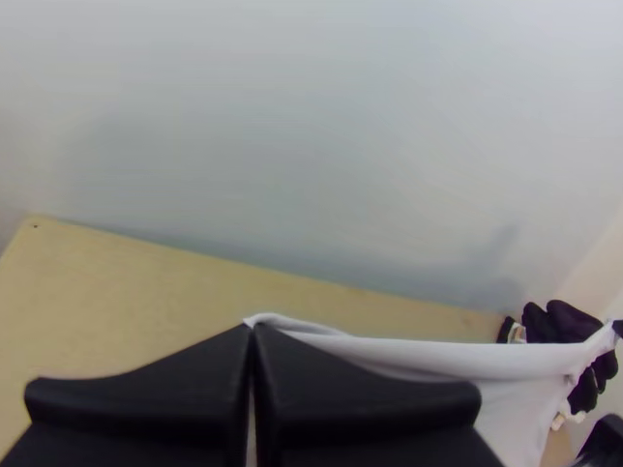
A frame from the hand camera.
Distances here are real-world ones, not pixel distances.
the spot at (97, 307) / the spot at (141, 127) distance = 25 cm
the spot at (157, 304) depth from viewpoint = 42 cm
the spot at (75, 391) z-depth = 3 cm
front-most of the spot at (141, 127), the spot at (520, 289) = the spot at (141, 127)
camera-nearest of the spot at (144, 270) and the spot at (97, 307) = the spot at (97, 307)
the spot at (144, 270) ↔ the spot at (533, 168) distance = 76 cm
